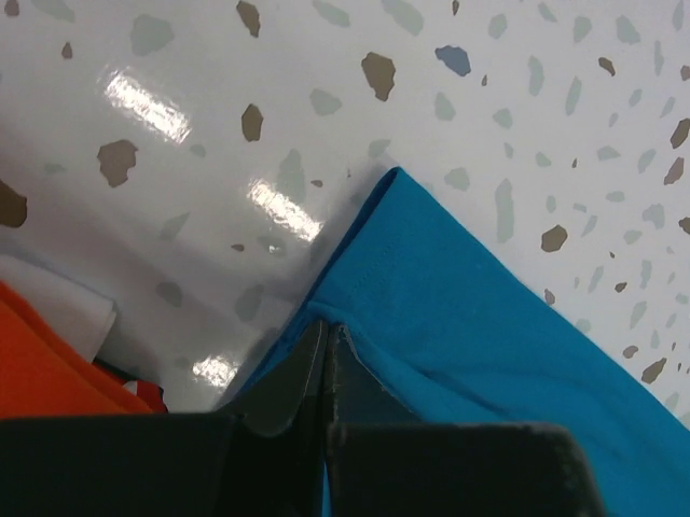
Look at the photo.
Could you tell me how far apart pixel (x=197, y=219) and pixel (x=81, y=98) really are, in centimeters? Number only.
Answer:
5.5
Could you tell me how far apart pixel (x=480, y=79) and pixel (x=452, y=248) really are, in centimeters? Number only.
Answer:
8.0
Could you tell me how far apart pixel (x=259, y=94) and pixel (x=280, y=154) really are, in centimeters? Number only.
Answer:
2.4
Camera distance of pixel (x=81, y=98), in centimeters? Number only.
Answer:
14.1
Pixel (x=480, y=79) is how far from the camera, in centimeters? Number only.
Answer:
19.6
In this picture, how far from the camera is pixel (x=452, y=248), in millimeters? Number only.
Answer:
201
